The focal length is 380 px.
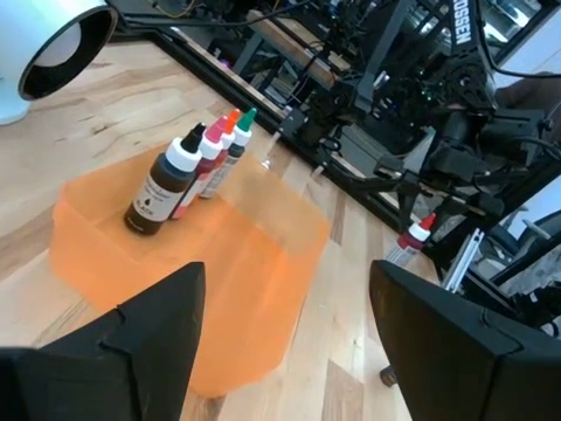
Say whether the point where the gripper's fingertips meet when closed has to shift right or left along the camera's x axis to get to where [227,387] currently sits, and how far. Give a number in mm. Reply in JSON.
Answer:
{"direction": "left", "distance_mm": 45}

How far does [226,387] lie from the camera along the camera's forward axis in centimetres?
29.3

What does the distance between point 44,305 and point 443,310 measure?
0.894 feet

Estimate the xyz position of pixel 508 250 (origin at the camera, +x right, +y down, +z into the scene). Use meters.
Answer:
(1.836, 0.326, 3.150)

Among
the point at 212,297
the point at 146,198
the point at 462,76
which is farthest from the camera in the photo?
the point at 462,76

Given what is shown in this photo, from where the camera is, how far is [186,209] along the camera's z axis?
1.302 ft

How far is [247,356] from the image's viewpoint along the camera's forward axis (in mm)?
338

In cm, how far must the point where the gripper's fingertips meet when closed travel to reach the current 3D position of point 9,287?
23.8

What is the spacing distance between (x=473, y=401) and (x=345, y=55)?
2.09 metres

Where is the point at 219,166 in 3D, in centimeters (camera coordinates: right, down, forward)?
(-6.8, -4.8, 41.3)

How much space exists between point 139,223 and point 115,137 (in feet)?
0.51

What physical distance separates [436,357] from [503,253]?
3.60 meters

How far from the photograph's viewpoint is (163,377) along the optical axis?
7.2cm

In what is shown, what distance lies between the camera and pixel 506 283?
282.5cm

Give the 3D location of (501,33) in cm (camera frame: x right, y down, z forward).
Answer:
(209.5, -168.0, 371.5)

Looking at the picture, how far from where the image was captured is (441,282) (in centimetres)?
76.6

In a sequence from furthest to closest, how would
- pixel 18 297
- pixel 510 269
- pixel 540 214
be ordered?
pixel 540 214, pixel 510 269, pixel 18 297

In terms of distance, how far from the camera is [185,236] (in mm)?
396

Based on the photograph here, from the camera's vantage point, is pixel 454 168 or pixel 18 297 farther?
pixel 454 168

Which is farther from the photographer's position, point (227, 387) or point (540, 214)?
point (540, 214)

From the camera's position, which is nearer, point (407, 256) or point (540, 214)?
point (407, 256)

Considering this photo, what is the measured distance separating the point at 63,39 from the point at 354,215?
22.08 inches

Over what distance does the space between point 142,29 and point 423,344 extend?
0.79 metres

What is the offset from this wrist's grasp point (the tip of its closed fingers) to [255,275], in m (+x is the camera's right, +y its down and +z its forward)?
(-0.032, 0.053, 0.315)

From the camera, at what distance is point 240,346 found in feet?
1.12

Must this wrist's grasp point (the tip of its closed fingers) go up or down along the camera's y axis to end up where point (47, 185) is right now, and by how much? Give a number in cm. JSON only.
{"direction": "up", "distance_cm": 4.3}

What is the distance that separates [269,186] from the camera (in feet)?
1.57
